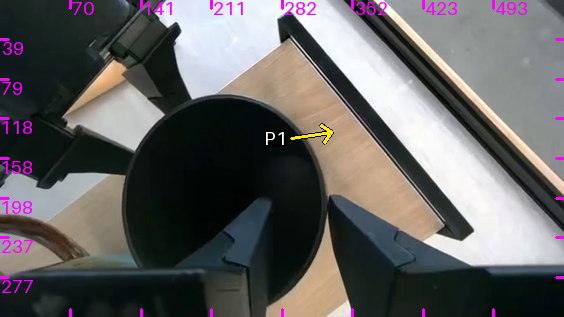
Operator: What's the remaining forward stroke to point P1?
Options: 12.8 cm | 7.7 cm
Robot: 12.8 cm
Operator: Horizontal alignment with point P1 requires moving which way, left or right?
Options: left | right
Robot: right
